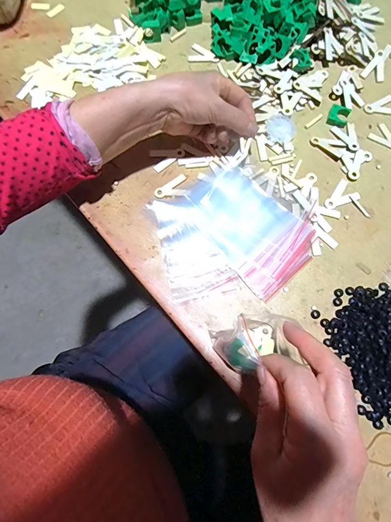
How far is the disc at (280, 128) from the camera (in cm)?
38.8
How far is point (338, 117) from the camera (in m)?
0.388
